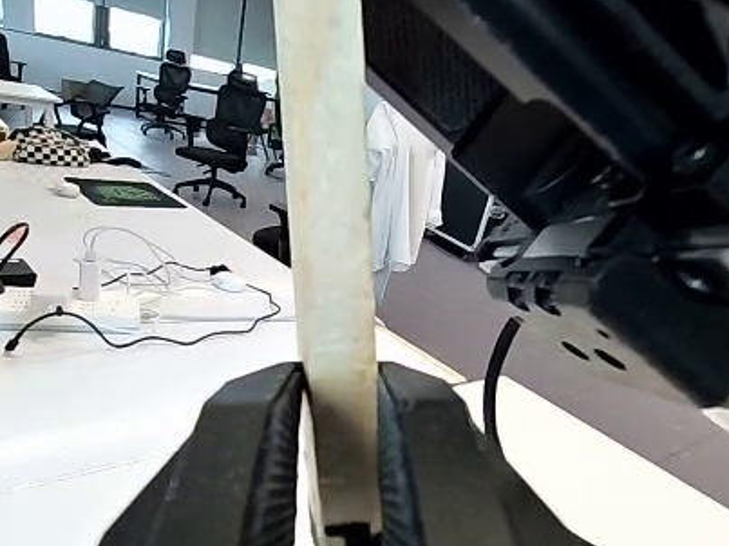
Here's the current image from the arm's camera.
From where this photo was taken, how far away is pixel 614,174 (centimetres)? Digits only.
8.9
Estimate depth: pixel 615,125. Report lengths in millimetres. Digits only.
78
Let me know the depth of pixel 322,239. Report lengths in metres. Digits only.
0.087
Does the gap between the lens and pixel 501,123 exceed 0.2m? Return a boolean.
False
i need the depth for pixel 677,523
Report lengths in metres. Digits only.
0.597
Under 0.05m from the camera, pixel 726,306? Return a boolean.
False
